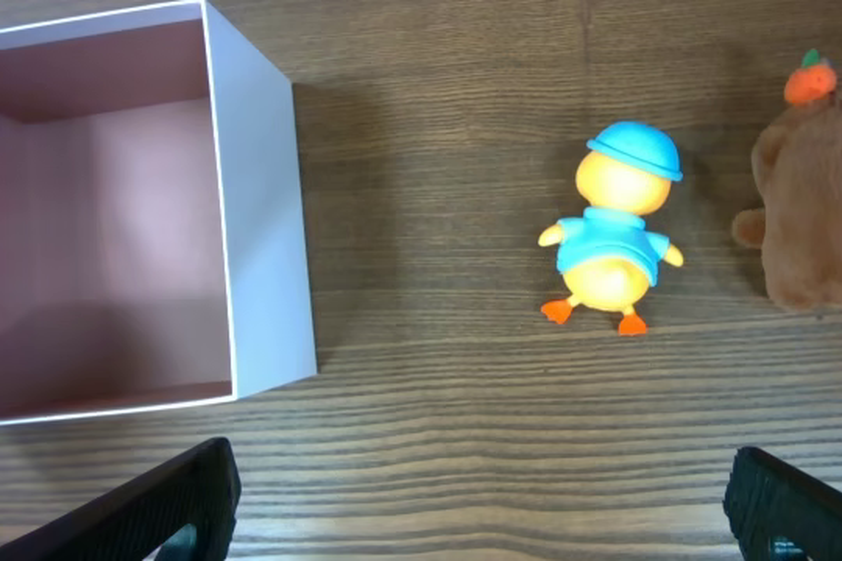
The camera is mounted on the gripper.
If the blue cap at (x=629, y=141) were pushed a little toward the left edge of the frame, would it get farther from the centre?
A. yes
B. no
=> B. no
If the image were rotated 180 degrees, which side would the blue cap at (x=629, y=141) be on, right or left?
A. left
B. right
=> A. left
